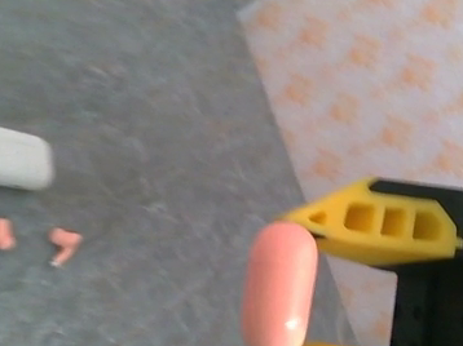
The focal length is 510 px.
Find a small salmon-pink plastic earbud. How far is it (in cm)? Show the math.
Pixel: (67, 240)
Opposite edges: (65, 230), (65, 262)
Apparent span = 262 − 230 = 32 px
True span ≈ 2.5 cm
Depth = focal length × true span ÷ apparent span = 510 × 2.5 ÷ 32 = 39.8 cm
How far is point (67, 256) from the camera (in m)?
0.402
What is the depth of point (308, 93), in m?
0.855
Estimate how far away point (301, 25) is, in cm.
85.1
